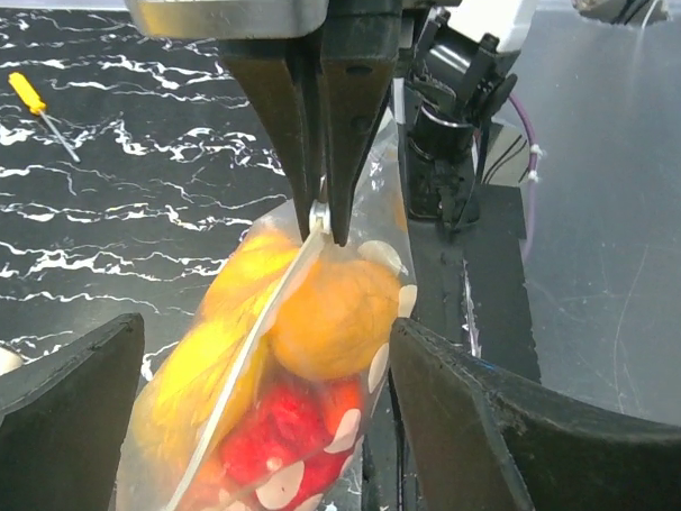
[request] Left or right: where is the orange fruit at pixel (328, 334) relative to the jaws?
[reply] right
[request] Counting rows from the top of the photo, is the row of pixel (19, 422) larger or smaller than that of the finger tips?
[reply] larger
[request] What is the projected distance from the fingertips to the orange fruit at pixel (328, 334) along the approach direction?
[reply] 5.0 cm
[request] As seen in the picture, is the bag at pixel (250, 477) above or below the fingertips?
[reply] below
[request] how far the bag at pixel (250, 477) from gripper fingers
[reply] 14.3 cm
